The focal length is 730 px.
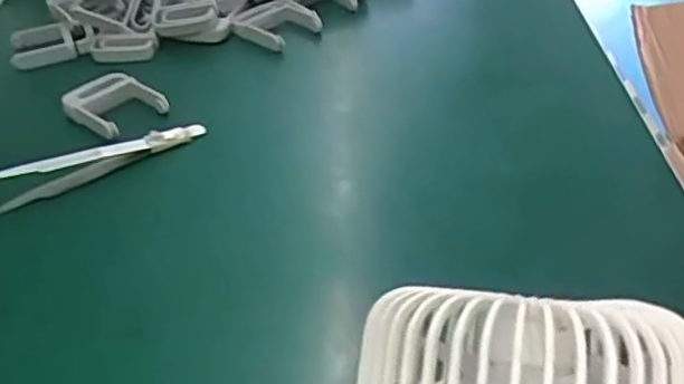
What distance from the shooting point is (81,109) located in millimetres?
381

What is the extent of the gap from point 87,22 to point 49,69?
0.037 metres

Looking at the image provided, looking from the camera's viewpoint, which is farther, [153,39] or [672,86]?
[672,86]

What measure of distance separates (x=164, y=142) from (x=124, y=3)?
0.159m

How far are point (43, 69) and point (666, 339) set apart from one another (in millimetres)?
400

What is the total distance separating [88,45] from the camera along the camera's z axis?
445mm

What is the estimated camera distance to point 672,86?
113.9 cm

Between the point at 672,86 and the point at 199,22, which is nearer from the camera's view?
the point at 199,22

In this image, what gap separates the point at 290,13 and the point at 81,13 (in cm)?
12.7

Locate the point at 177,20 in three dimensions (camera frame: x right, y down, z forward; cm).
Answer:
(-10.0, -10.4, 44.0)

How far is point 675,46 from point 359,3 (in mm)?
828

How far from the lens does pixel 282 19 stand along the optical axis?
0.458m

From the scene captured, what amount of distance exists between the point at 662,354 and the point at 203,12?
1.173 feet

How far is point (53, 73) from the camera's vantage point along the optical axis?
45.0cm

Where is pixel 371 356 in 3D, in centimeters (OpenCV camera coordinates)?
(0.7, 4.0, 17.5)

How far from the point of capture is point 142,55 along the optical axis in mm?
435

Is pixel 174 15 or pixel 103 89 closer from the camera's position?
pixel 103 89

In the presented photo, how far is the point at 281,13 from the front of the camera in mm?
460

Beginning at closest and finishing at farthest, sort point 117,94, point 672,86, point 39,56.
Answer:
1. point 117,94
2. point 39,56
3. point 672,86

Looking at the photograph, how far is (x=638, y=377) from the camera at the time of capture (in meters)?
0.147

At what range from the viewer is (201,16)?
0.441m

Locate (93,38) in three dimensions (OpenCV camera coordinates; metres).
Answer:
(-0.152, -0.094, 0.445)

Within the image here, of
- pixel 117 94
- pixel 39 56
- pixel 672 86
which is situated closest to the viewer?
pixel 117 94
